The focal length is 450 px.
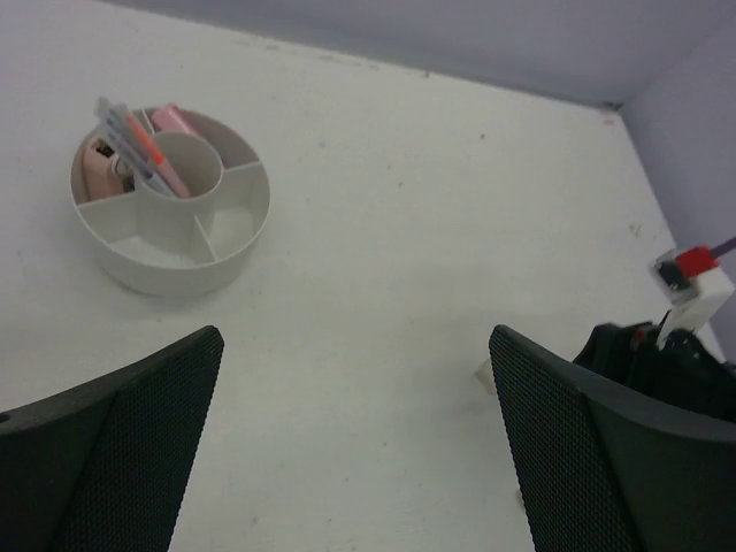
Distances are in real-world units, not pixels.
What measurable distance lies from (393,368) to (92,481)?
0.402 metres

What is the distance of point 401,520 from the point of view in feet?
1.371

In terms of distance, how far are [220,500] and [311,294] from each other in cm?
20.4

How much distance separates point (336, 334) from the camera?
0.462m

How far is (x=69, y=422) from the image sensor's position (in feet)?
0.252

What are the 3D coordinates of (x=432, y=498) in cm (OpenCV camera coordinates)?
(5.6, 21.5, 43.7)

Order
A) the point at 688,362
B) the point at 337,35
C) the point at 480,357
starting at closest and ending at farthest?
1. the point at 688,362
2. the point at 480,357
3. the point at 337,35

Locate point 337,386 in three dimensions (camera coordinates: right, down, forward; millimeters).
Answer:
(-37, 106, 442)

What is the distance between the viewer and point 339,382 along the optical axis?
44.4 cm

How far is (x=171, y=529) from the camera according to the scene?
0.368 feet

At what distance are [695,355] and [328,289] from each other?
0.330m

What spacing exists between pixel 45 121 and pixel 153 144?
206mm

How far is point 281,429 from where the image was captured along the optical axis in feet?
1.333

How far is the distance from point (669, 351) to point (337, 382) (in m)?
0.287

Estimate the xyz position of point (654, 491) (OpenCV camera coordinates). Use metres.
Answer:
(0.043, 0.033, 0.068)

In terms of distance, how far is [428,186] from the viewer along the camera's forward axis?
592mm

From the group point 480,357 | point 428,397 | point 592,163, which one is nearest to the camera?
point 428,397

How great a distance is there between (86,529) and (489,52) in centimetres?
79.1

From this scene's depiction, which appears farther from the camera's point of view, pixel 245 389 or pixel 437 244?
pixel 437 244

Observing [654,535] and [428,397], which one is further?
[428,397]

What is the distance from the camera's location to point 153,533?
0.104 m

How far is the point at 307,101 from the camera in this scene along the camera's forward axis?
56.3cm

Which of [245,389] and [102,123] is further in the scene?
[245,389]
